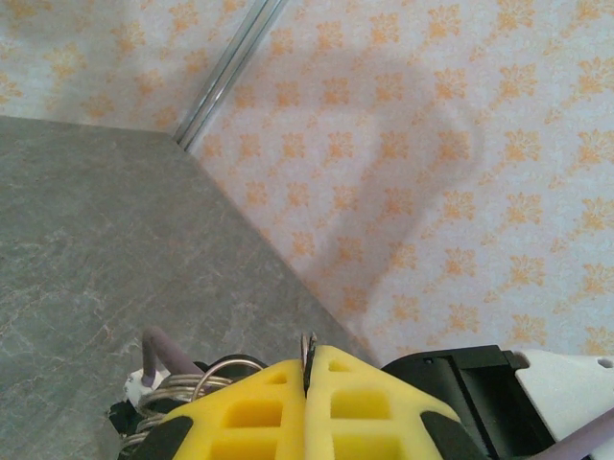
the surface at (568, 316) camera depth - 55.7 centimeters
depth to the surface at (214, 212) - 66.9 centimeters
viewer distance to the surface at (530, 392) - 16.2 centimeters
the surface at (21, 437) depth (from camera) - 27.9 centimeters
the surface at (22, 319) depth value - 33.7 centimeters
the surface at (178, 415) depth estimate - 6.5 centimeters
camera-to-surface at (159, 284) distance - 47.0 centimeters
distance from the surface at (568, 316) to the surface at (22, 319) - 68.7 centimeters
